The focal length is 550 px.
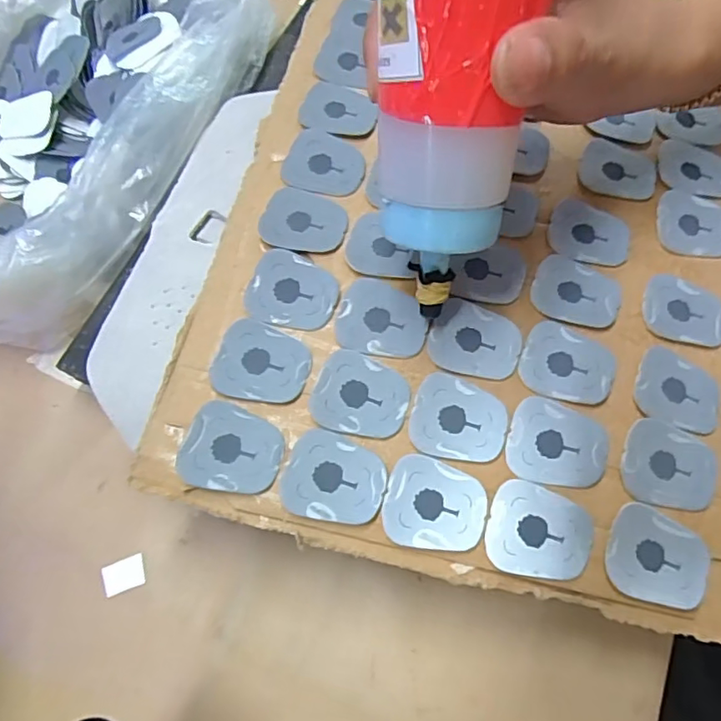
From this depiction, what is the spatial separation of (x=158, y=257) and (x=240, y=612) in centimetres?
16.5

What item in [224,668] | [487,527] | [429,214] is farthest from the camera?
[224,668]

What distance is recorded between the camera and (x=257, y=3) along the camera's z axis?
0.336 m

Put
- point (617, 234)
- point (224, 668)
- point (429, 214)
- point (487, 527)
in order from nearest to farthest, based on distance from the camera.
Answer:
point (429, 214), point (487, 527), point (224, 668), point (617, 234)

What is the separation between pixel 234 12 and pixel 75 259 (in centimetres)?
18.0

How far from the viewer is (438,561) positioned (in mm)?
207

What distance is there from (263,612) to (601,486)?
154 mm

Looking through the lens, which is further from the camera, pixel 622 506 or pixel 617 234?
pixel 617 234

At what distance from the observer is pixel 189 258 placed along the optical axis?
253 mm

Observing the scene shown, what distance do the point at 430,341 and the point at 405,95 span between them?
10.1 cm

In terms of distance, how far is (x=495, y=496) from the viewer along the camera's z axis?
21.3cm

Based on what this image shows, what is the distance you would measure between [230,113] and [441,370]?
0.180 meters

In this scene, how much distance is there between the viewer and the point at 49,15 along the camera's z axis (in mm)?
373

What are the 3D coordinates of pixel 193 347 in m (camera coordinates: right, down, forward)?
(-0.071, -0.005, 0.232)

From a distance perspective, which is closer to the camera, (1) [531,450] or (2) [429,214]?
(2) [429,214]

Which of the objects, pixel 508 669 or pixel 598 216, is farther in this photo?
pixel 598 216

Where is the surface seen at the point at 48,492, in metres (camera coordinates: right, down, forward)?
(-0.155, 0.066, 0.272)

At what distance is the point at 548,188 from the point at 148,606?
27.6 centimetres

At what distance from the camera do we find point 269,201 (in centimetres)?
25.8

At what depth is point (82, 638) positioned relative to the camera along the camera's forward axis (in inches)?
9.64

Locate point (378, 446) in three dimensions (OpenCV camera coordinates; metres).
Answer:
(0.007, 0.034, 0.217)

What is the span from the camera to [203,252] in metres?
0.255

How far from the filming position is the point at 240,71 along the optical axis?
0.331 m
